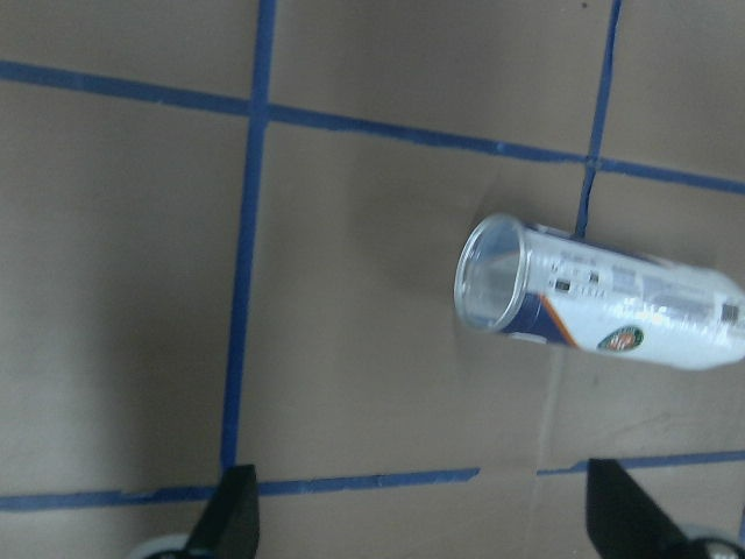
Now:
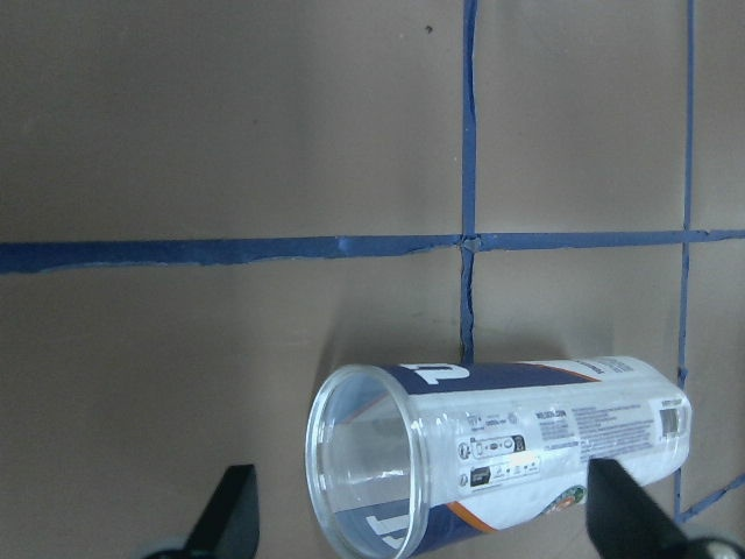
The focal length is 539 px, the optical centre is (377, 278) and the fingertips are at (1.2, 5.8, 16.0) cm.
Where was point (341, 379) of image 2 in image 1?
[488, 225]
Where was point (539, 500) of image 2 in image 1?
[605, 323]
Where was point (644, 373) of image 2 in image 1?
[718, 277]
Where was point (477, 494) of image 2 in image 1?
[559, 296]
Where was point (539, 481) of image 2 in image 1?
[605, 307]
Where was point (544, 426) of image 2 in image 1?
[615, 275]
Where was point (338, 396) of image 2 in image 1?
[484, 238]
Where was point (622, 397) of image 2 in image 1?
[688, 281]
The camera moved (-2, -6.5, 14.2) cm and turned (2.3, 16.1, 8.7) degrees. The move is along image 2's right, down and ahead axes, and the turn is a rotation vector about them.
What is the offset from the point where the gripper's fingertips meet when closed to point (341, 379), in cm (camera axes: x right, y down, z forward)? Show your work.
In image 1: (488, 225)
Lens distortion: small
With the camera's turn undone = (488, 225) rotated by (-2.3, -16.1, -8.7) degrees = (328, 243)
Parallax in y = 243 - 379 = -136 px
Pixels from centre = 243 - 278 = -35 px
Depth = (focal length * move down - pixels from centre * move ahead) / parallax = (539 * (-6.5) - (-35) * 14.2) / (-136) = (-3503.5 - (-497)) / (-136) = -3006.5 / (-136) = 22.1 cm
Right of the camera = (x - centre x) * depth / focal length = (341 - 377) * 22.1 / 539 = -1.5 cm
Down from the camera = (y - centre y) * depth / focal length = (379 - 278) * 22.1 / 539 = 4.1 cm
Offset = (right, down, depth) - fingertips = (-1.5, 4.1, 22.1) - (1.2, 5.8, 16.0) = (-2.7, -1.7, 6.1) cm
Would closing now pinch that exact spot? no
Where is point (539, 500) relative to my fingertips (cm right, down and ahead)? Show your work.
In image 1: (605, 323)
Lens distortion: small
With the camera's turn undone = (605, 323) rotated by (-2.3, -16.1, -8.7) degrees = (448, 319)
Parallax in y = 319 - 500 = -181 px
Pixels from centre = 319 - 278 = 41 px
Depth = (focal length * move down - pixels from centre * move ahead) / parallax = (539 * (-6.5) - 41 * 14.2) / (-181) = (-3503.5 - 582.2) / (-181) = -4085.7 / (-181) = 22.6 cm
Right of the camera = (x - centre x) * depth / focal length = (539 - 377) * 22.6 / 539 = 6.8 cm
Down from the camera = (y - centre y) * depth / focal length = (500 - 278) * 22.6 / 539 = 9.3 cm
Offset = (right, down, depth) - fingertips = (6.8, 9.3, 22.6) - (1.2, 5.8, 16.0) = (5.6, 3.5, 6.6) cm
Would closing now pinch that exact spot? no
